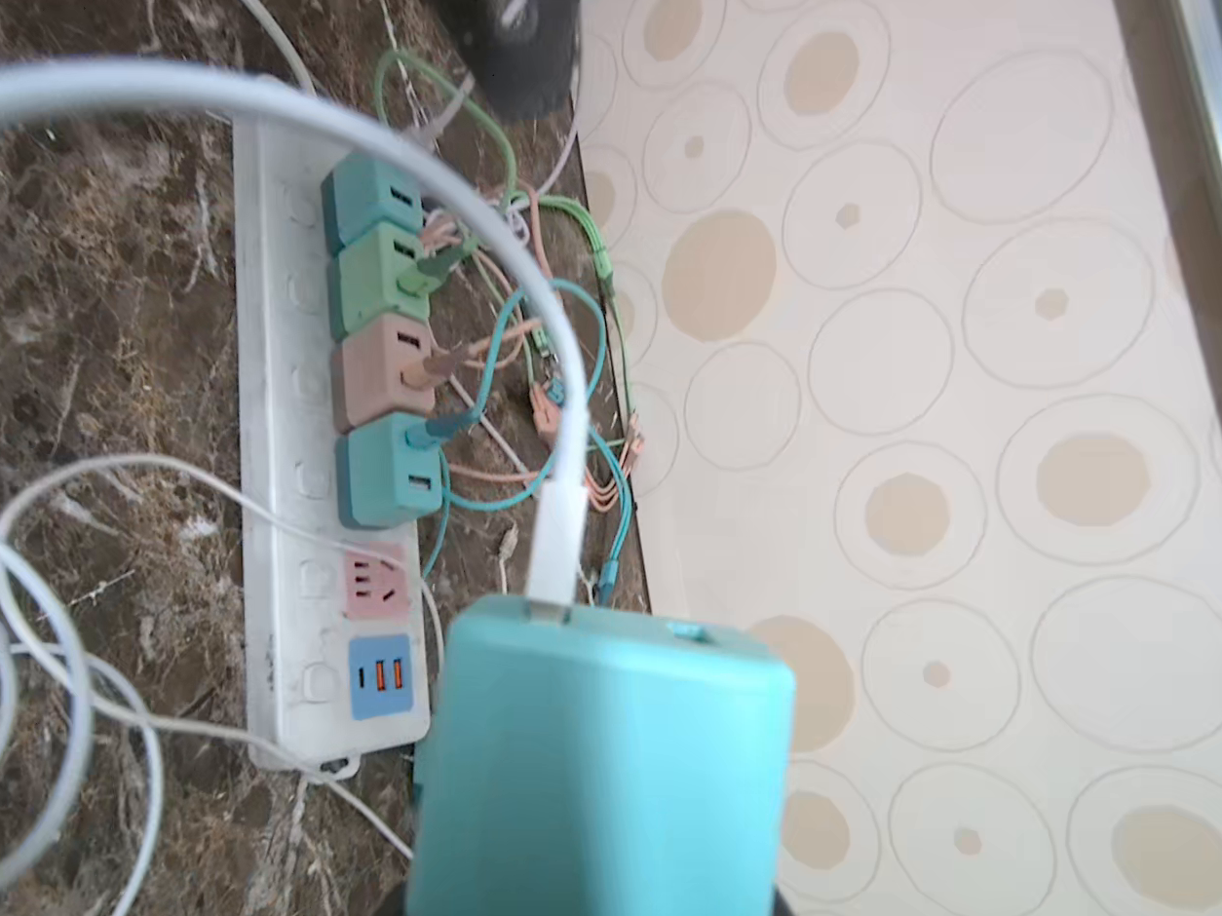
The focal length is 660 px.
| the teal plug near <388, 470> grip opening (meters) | 0.046 |
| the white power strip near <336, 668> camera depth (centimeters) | 28.7 |
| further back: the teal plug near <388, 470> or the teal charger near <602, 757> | teal plug |
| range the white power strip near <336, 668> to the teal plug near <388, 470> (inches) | 3.3 |
